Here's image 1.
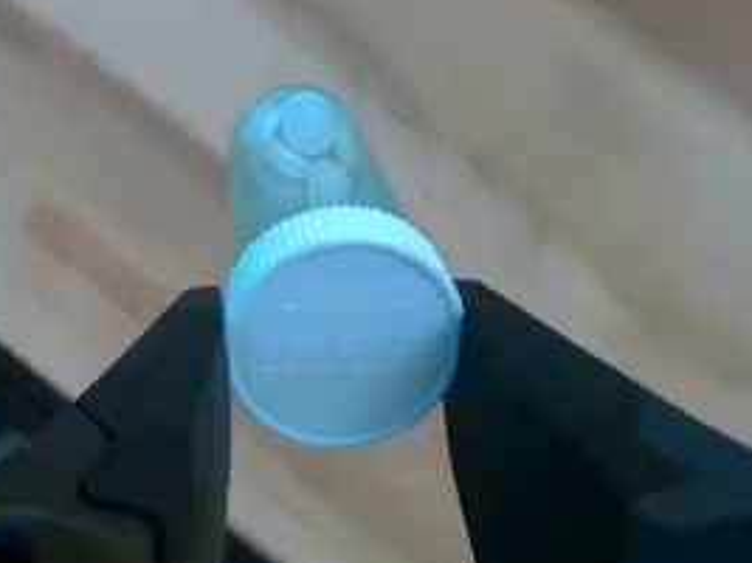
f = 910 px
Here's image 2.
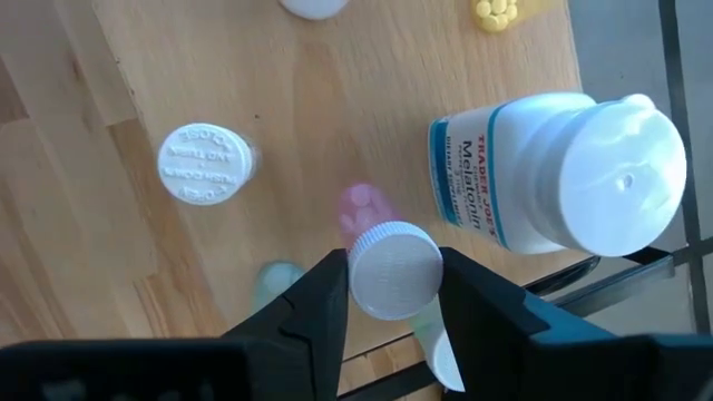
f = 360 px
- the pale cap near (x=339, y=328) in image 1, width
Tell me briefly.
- I'd put it at 24 millimeters.
